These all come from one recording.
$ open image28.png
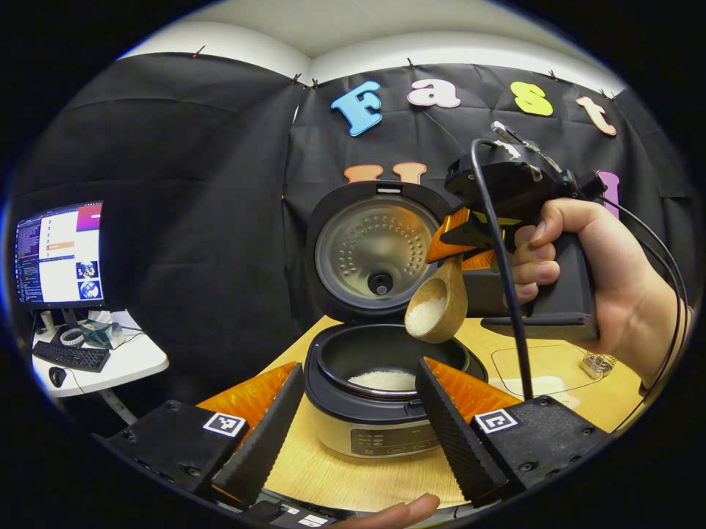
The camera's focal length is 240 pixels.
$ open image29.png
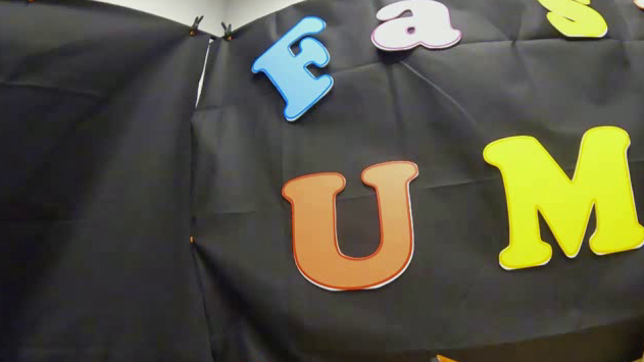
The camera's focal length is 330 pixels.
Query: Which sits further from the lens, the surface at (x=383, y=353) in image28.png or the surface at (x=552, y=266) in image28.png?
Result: the surface at (x=383, y=353) in image28.png
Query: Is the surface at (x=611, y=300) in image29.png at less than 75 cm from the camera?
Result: yes
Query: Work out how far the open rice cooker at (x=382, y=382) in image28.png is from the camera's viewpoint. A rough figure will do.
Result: 32 cm
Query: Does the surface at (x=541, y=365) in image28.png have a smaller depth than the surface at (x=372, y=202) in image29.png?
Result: yes
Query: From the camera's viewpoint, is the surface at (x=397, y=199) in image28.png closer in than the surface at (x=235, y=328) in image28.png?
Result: yes
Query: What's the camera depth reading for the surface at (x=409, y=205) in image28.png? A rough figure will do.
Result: 29 cm
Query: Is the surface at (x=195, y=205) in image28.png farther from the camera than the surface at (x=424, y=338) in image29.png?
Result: yes
